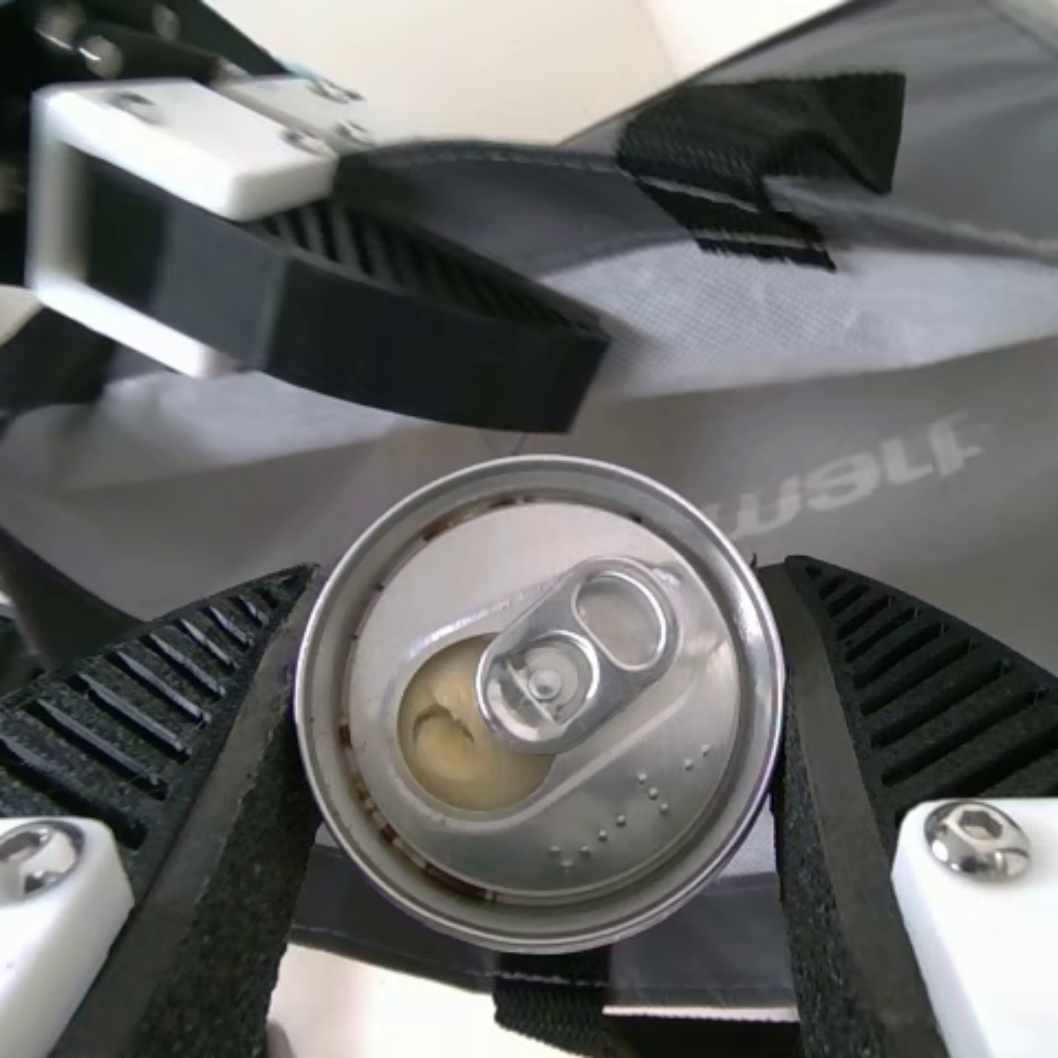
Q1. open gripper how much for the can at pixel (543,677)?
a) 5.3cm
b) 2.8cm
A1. a) 5.3cm

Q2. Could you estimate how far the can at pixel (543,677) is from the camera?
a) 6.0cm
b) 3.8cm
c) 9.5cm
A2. c) 9.5cm

